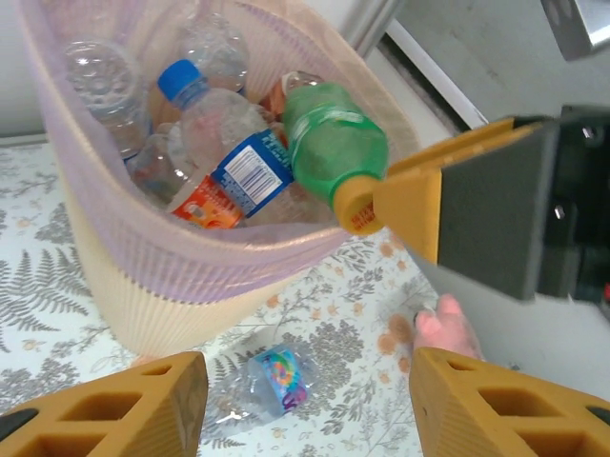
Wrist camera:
- If the yellow cap near (353,200) and the blue cap near (181,73) are sorted by x with reverse=False, which ends up last, the blue cap near (181,73) or the yellow cap near (353,200)? Answer in JSON.
- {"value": "the yellow cap"}
- Would panning the wrist camera slightly left bring the blue cap near (181,73) nearer the image centre? Answer in JSON.
- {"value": "yes"}
- Suppose the image is mirrored top-to-bottom; is the yellow cap near (353,200) then positioned lower in it than the blue cap near (181,73)? Answer in JSON.
- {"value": "no"}
